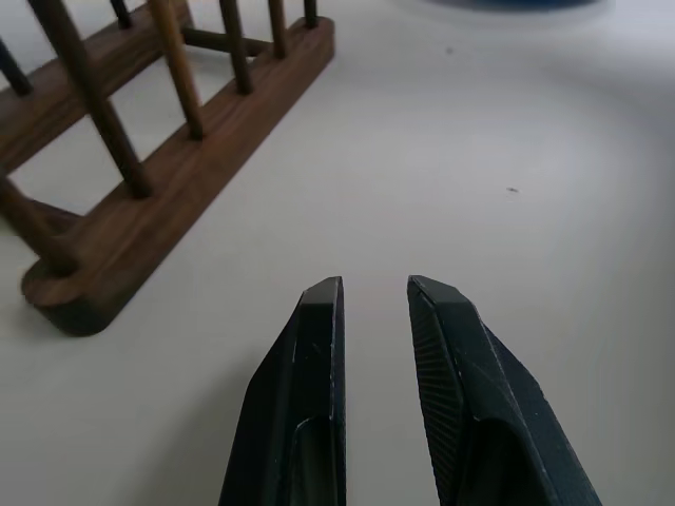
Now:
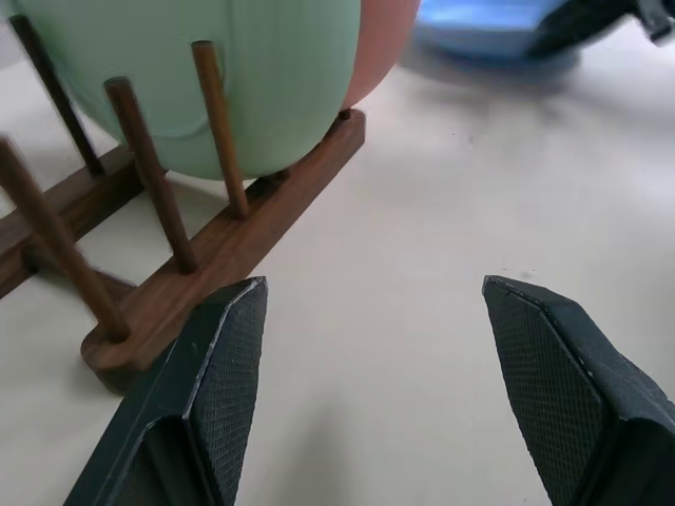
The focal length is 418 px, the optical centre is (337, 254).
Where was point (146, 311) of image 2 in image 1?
[95, 242]
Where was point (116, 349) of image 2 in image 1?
[63, 284]
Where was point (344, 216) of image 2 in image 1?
[314, 136]
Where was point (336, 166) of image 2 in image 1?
[304, 81]
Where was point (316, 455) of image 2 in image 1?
hidden
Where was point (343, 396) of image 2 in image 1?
hidden
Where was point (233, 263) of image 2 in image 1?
[193, 187]
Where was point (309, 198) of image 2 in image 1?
[275, 117]
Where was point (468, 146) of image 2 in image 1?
[446, 59]
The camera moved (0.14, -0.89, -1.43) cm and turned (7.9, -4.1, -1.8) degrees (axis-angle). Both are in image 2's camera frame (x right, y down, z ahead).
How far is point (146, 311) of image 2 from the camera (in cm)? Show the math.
Same point in image 1: (95, 242)
Lens distortion: small
With the camera's turn undone = (95, 242) rotated by (-7.9, 4.1, 1.8) degrees = (132, 292)
Parallax in y = 292 - 311 = -19 px
Pixels from centre = 292 - 254 = 38 px
Depth = (focal length · move down - pixels from centre · move ahead) / parallax = (418 · (-0.89) - 38 · (-1.43)) / (-19) = (-372.02 - (-54.34)) / (-19) = -317.68 / (-19) = 16.7 cm
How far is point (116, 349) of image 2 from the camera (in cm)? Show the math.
Same point in image 1: (63, 284)
Lens distortion: small
With the camera's turn undone = (63, 284) rotated by (-7.9, 4.1, 1.8) degrees = (98, 332)
Parallax in x = 98 - 116 = -18 px
Pixels from centre = 98 - 337 = -239 px
Depth = (focal length · move right - pixels from centre · move ahead) / parallax = (418 · 0.14 - (-239) · (-1.43)) / (-18) = (58.52 - 341.77) / (-18) = -283.25 / (-18) = 15.7 cm
